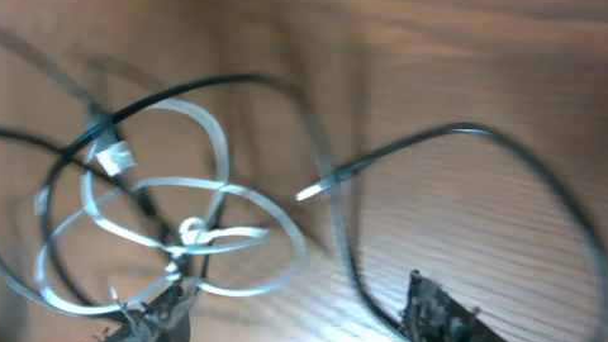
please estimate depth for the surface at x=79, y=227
14.8 inches
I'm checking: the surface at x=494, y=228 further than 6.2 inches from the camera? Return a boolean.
true
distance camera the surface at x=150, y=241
12.7 inches
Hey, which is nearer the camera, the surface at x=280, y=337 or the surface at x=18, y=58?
the surface at x=280, y=337
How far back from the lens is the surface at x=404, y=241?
8.6 inches
